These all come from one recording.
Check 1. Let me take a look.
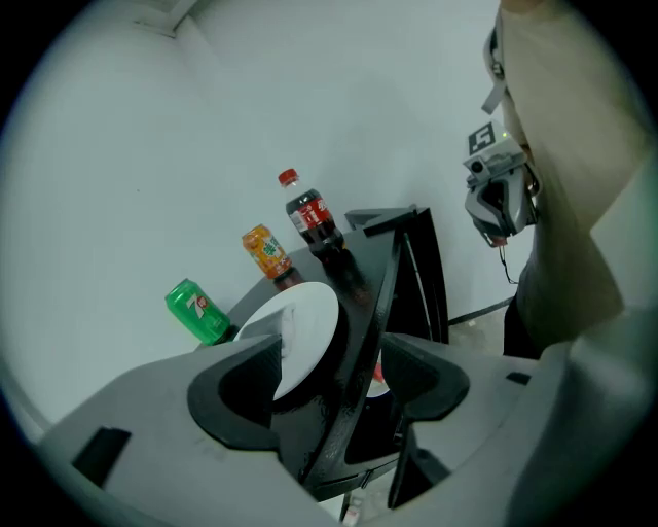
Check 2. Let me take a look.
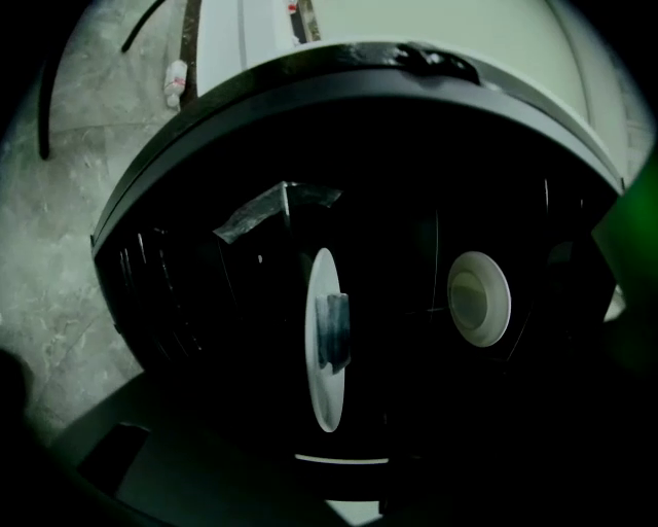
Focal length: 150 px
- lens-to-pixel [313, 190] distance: 0.107 meters
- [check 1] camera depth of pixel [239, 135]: 0.516 meters
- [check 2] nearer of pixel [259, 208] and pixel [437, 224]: pixel [259, 208]
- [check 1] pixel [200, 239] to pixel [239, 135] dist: 0.524 meters
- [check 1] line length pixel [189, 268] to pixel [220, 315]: 0.200 meters
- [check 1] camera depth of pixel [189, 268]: 0.314 meters
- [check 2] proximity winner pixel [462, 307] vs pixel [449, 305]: pixel [462, 307]
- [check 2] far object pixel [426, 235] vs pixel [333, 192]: pixel [426, 235]
